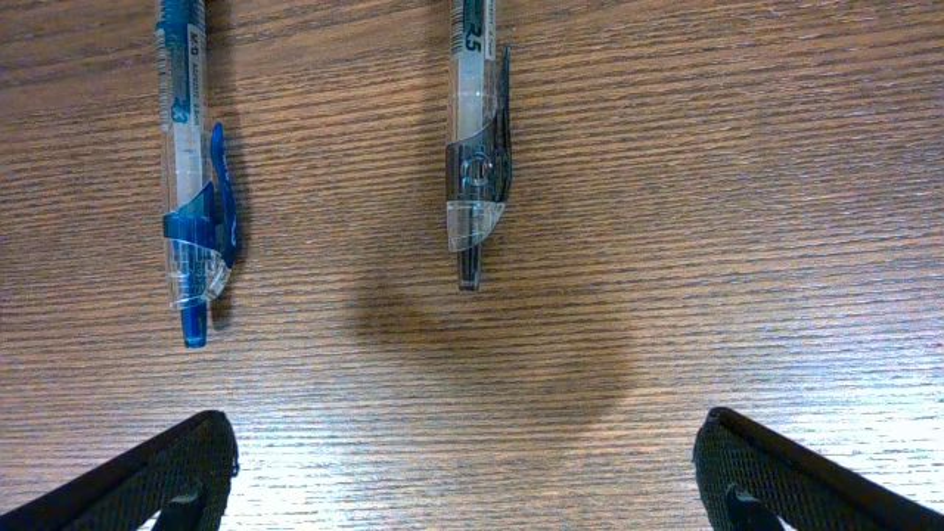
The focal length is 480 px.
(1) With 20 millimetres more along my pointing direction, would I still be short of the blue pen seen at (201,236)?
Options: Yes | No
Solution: Yes
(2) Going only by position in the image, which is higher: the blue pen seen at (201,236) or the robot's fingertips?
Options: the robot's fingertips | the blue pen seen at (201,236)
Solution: the blue pen seen at (201,236)
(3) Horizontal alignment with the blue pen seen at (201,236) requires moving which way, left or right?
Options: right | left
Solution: left
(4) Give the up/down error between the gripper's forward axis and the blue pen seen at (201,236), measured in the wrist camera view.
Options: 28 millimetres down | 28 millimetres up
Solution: 28 millimetres up
